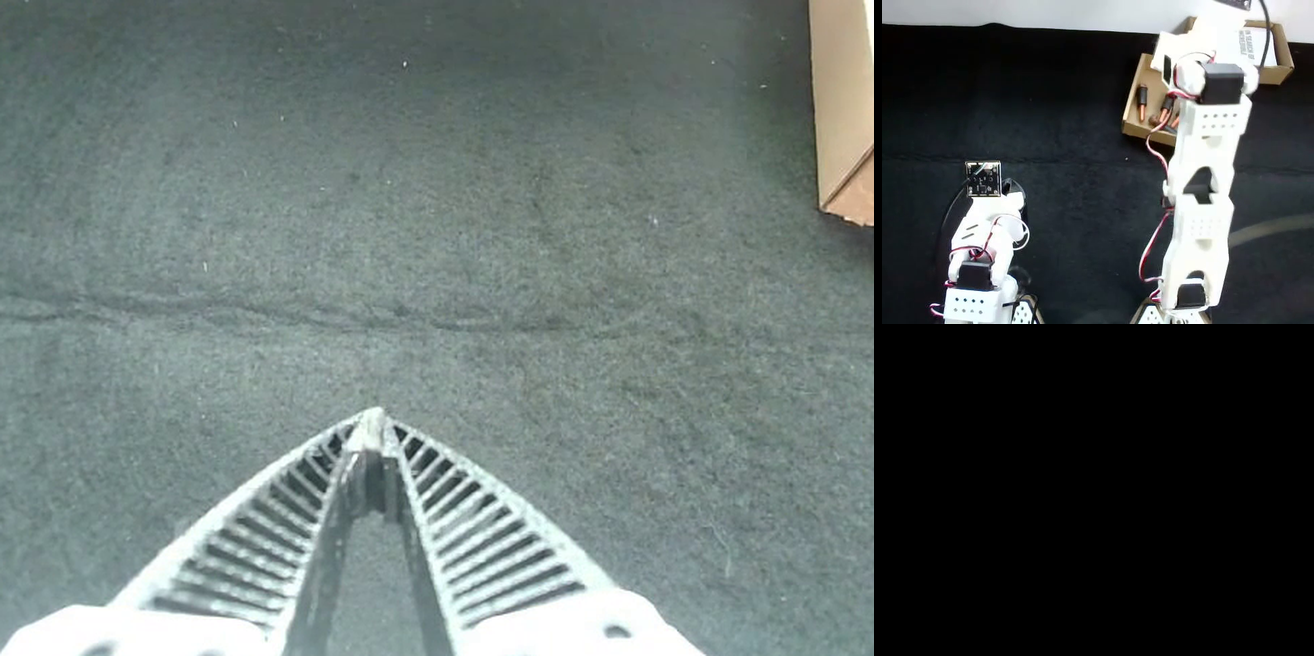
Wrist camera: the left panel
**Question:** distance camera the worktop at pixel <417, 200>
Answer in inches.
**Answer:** 11.8 inches

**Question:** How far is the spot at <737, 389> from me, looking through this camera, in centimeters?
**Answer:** 26.5 centimeters

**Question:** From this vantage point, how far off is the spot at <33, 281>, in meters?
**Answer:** 0.268 meters

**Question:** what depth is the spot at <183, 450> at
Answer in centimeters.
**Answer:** 24.4 centimeters

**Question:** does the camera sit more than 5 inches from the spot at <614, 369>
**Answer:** Yes

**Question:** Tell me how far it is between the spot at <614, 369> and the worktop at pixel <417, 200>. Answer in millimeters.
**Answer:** 116 millimeters

